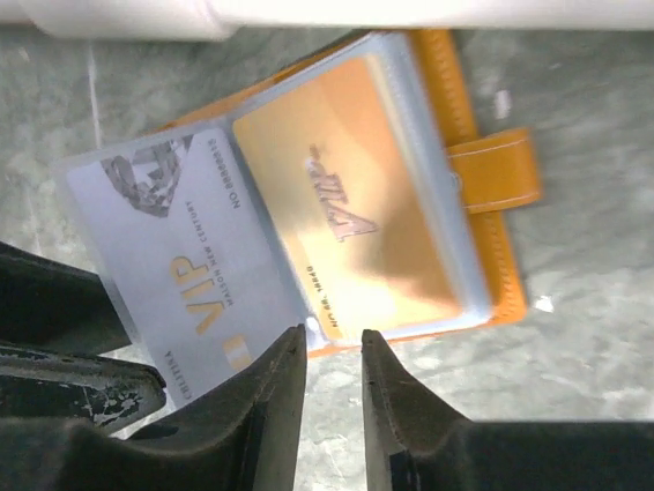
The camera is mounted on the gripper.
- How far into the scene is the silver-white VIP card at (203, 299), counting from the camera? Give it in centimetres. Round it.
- 16 cm
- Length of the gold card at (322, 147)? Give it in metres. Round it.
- 0.09 m
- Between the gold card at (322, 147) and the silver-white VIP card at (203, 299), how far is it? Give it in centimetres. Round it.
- 6 cm
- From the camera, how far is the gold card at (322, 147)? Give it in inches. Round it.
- 6 in
